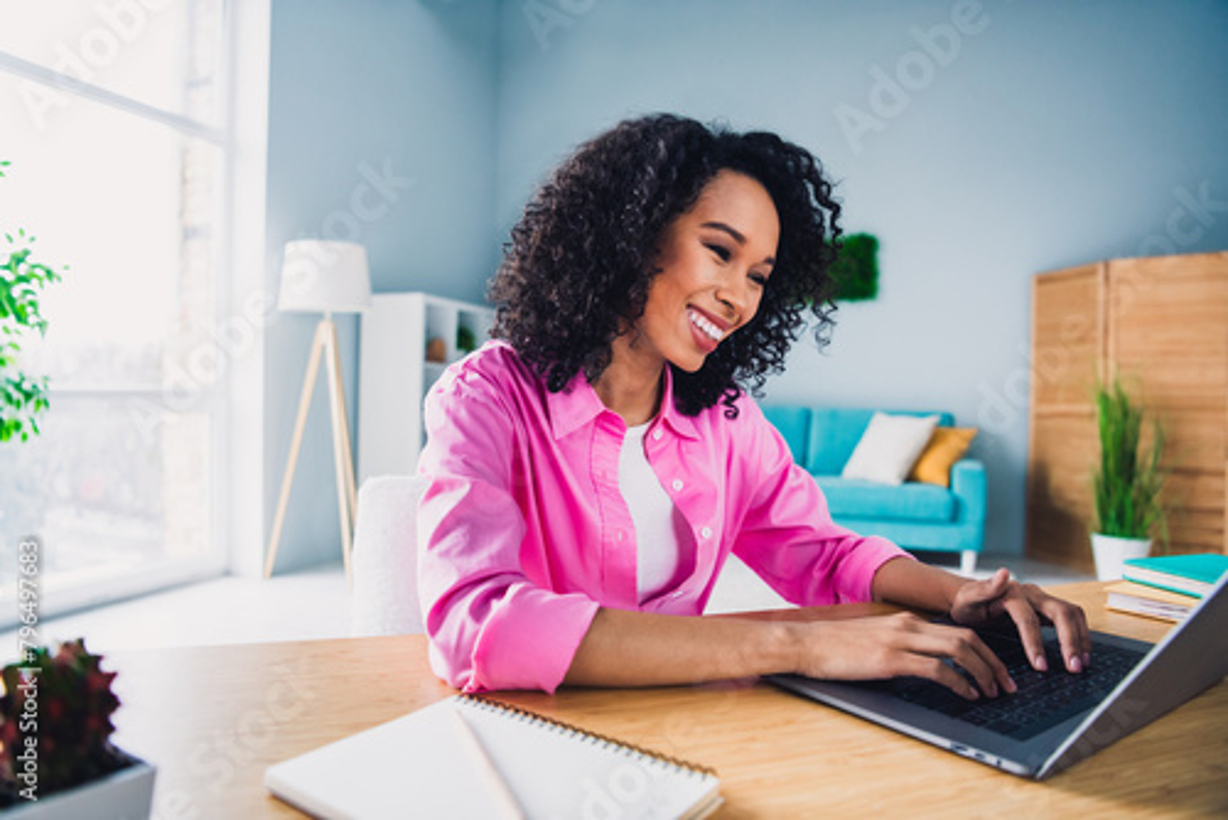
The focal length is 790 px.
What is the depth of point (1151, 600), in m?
1.083
